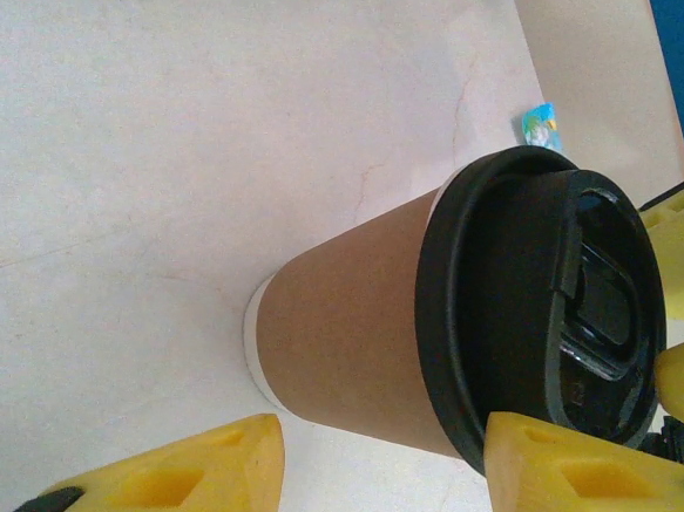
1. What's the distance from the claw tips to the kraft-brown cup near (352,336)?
1.3 inches
